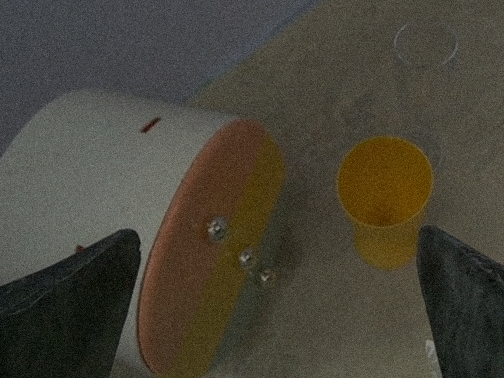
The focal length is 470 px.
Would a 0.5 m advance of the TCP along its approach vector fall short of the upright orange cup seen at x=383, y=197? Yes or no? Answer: no
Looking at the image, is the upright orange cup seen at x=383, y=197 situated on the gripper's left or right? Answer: right
